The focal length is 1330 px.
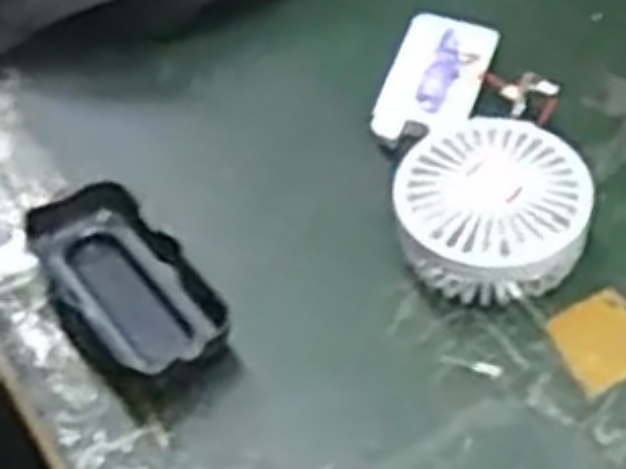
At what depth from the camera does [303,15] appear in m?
0.754

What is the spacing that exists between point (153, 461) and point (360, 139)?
20.7cm

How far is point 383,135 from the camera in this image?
672 millimetres

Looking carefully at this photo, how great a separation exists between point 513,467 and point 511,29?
10.59 inches

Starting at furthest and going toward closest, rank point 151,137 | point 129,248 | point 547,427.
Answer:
1. point 151,137
2. point 129,248
3. point 547,427

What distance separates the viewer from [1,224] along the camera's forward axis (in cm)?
73.0

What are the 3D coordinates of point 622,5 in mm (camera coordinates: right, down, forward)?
(176, -131, 740)

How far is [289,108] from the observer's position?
71.1cm

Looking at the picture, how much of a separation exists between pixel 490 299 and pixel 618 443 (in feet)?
0.299

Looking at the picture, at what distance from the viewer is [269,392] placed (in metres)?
0.587

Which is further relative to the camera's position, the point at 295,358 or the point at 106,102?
the point at 106,102

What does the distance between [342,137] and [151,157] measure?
0.322 feet

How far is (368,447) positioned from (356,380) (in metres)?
0.035

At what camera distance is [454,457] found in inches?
21.94

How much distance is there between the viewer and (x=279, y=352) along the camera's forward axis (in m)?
0.601

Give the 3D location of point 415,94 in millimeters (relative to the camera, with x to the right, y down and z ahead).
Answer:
(53, -72, 680)

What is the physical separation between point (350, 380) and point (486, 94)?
179 millimetres

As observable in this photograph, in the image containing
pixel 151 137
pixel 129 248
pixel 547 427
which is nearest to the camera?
pixel 547 427

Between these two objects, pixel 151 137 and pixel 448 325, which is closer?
pixel 448 325

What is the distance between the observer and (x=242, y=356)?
0.600 metres

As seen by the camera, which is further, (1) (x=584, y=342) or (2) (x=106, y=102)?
(2) (x=106, y=102)

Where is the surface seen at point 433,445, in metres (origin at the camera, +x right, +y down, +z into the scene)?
(0.051, 0.089, 0.561)

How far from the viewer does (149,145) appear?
2.310ft
